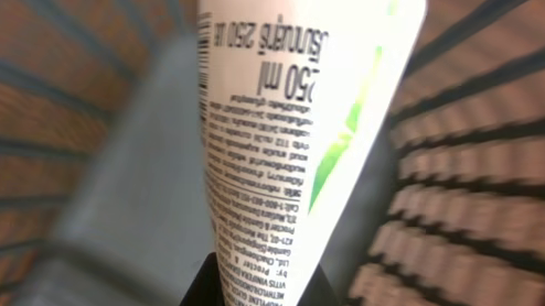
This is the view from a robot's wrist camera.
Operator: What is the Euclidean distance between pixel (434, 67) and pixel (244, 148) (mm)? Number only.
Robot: 193
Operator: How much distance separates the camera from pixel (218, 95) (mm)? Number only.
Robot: 58
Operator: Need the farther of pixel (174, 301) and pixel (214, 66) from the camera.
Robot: pixel (174, 301)
